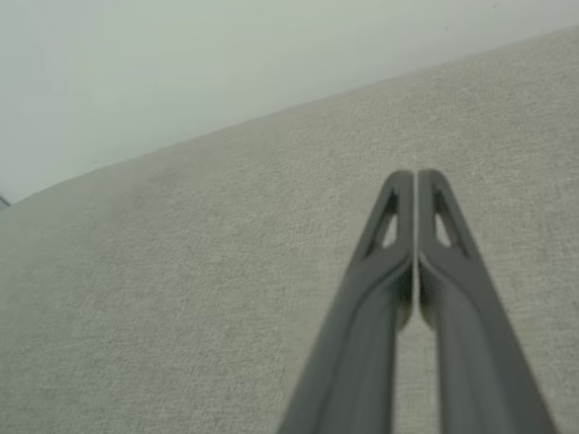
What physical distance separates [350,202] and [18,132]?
83.2 centimetres

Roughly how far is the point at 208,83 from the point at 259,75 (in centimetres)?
8.7

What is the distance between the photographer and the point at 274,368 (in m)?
0.28

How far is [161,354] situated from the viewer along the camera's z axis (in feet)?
1.08

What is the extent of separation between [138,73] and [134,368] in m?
0.57

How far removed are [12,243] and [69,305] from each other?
23.3 centimetres

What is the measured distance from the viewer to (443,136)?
1.116 feet

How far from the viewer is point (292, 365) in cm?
26.9

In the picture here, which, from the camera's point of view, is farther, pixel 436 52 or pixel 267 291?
pixel 436 52

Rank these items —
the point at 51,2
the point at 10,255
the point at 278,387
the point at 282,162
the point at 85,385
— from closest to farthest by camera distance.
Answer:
1. the point at 278,387
2. the point at 85,385
3. the point at 282,162
4. the point at 10,255
5. the point at 51,2

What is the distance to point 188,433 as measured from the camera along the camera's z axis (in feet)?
0.92

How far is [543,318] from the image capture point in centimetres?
20.8

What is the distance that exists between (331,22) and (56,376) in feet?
1.61

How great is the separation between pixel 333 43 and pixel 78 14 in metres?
0.38

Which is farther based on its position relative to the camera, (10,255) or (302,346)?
(10,255)

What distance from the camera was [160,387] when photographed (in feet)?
1.02

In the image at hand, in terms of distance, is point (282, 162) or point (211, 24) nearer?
point (282, 162)

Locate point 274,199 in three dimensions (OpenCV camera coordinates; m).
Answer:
(-0.010, -0.015, 0.393)

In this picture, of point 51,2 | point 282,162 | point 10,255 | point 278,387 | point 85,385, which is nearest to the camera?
point 278,387

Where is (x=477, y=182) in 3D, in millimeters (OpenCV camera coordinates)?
(116, -21, 287)

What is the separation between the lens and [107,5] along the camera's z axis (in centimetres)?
72.9

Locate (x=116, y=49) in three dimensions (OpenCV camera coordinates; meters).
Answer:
(-0.255, -0.253, 0.777)

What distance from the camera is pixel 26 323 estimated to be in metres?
0.44
